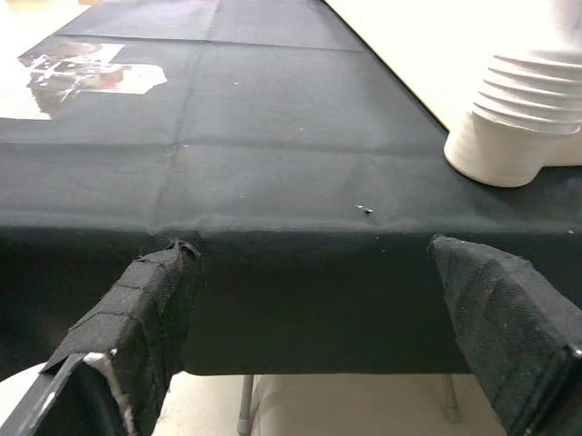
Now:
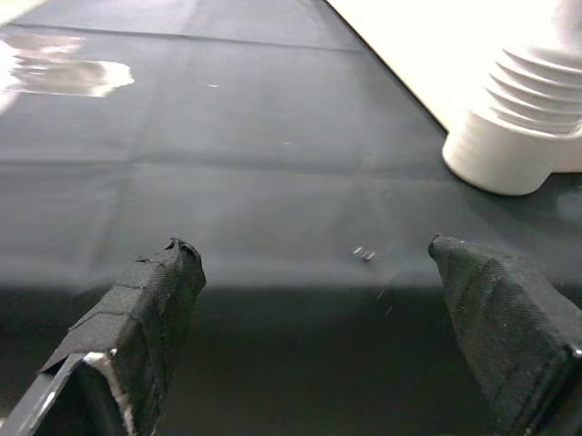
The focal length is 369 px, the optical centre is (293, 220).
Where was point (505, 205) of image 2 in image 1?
[500, 197]
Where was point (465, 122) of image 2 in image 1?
[463, 122]
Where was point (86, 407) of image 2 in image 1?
on the gripper
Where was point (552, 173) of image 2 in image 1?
[544, 167]
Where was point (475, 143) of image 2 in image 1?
[471, 140]
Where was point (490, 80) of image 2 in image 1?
[483, 84]
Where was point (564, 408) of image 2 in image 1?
on the gripper
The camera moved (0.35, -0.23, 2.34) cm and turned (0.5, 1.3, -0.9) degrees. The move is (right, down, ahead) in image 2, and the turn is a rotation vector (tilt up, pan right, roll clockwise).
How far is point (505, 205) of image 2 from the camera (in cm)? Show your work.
In image 1: (500, 197)
Lens distortion: small
With the camera's turn undone = (500, 197) rotated by (-0.5, -1.3, 0.9) degrees = (489, 204)
Disparity in x = 489 - 505 = -16 px
Pixels from centre = 489 - 293 = 196 px
Depth = (focal length * move right - pixels from centre * move ahead) / disparity = (369 * 0.35 - 196 * 2.34) / (-16) = (129.15 - 458.64) / (-16) = -329.49 / (-16) = 20.6 cm
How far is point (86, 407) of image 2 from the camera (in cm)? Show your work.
In image 1: it moves with the camera, so can't triangulate
Depth by eye ≈ 6.0 cm
